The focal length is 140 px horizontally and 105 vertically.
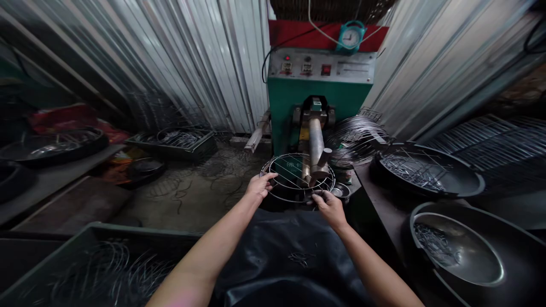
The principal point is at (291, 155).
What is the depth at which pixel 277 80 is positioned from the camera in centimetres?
45.1

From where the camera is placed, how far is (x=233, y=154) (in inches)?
57.44

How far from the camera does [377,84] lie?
1001 mm

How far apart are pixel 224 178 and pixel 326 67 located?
126.8 centimetres

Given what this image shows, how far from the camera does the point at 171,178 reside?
4.112 ft

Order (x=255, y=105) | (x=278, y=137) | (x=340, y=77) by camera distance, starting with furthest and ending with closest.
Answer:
(x=255, y=105) → (x=278, y=137) → (x=340, y=77)

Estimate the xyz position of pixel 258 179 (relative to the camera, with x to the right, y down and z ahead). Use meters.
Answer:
(-0.095, 0.090, 0.387)

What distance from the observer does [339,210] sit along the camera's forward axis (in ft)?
1.06

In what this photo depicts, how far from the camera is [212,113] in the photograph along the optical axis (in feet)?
4.23

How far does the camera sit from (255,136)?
478 millimetres

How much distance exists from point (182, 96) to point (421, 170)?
183.3 cm

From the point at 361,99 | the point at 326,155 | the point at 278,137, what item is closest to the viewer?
the point at 326,155

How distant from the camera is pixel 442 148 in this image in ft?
3.49

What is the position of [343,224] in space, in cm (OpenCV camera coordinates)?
(12.0, 20.9, 31.3)

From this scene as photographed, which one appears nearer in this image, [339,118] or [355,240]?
[355,240]

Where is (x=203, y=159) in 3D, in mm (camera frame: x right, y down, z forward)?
(-862, 43, 1315)

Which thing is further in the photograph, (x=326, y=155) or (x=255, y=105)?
(x=255, y=105)

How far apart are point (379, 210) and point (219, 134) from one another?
4.651 ft

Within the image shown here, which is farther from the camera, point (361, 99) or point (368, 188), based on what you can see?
point (368, 188)

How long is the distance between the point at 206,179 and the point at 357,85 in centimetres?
141.9

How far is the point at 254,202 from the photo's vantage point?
0.34 metres

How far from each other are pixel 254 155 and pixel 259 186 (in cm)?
101.3

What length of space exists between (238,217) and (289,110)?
0.50m
